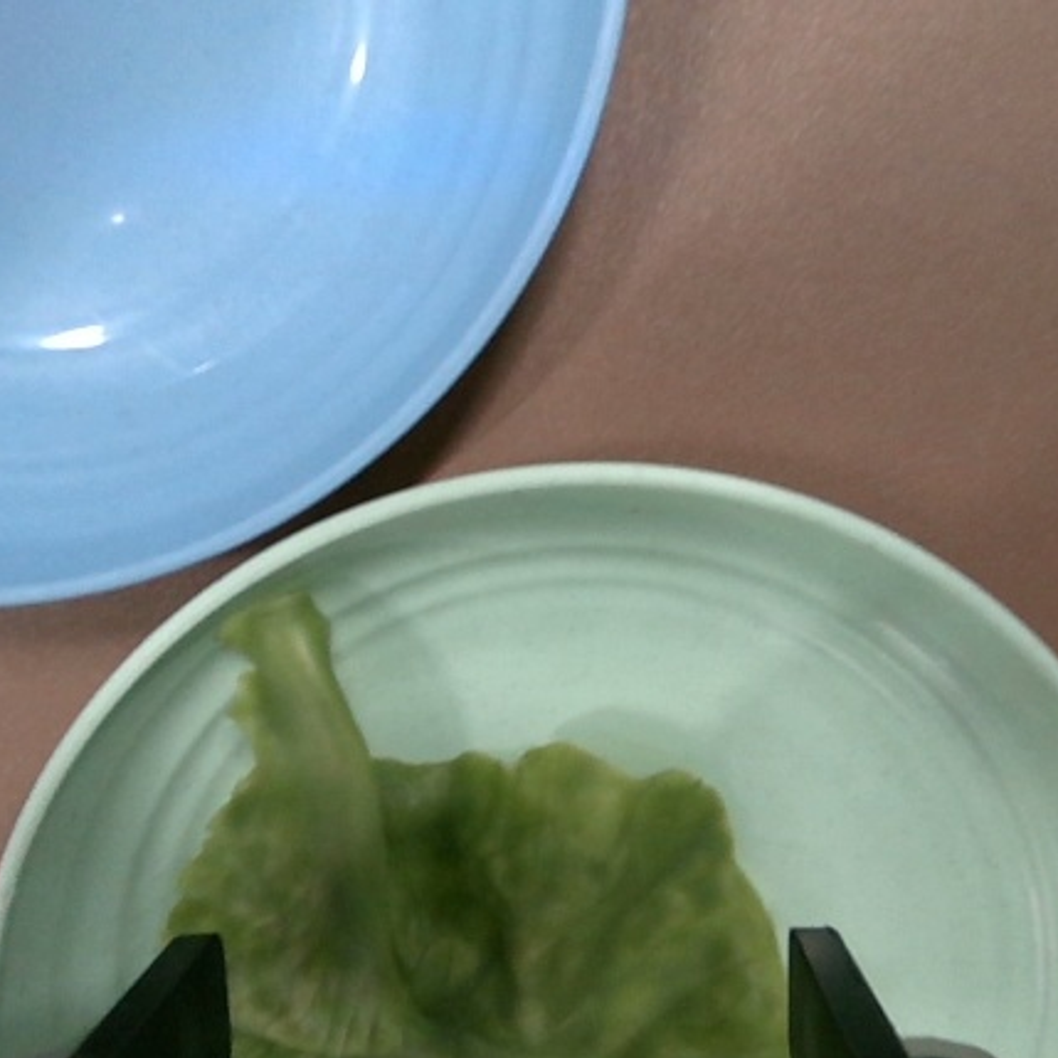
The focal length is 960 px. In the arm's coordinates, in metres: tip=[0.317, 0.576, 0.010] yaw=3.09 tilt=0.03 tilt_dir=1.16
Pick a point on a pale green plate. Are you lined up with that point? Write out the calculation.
Pale green plate: pixel (963, 716)
Spot straight below the gripper: (510, 942)
Gap right in the image ≈ 0.077 m
Gap up in the image ≈ 0.039 m
Image right, in the arm's axes = (cos(yaw), sin(yaw)) = (cos(3.09), sin(3.09)) = (-0.999, 0.052)
Image up, in the arm's axes = (-sin(yaw), cos(yaw)) = (-0.052, -0.999)
Move = gap right · image right + gap up · image up = 0.077 · (-0.999, 0.052) + 0.039 · (-0.052, -0.999) = (-0.079, -0.035) m
New position = tip + move = (0.317, 0.576) + (-0.079, -0.035) = (0.238, 0.541) m
Distance to move = √((-0.079)² + (-0.035)²) = 0.086 m
Lined up (within 0.02 m)? 0.086 ≥ 0.02, so no
